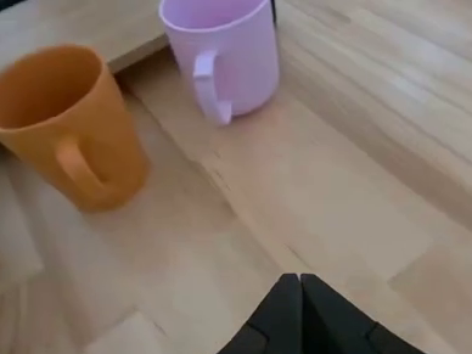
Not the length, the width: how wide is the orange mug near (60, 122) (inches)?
3.0 inches
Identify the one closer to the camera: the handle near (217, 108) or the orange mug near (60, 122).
the orange mug
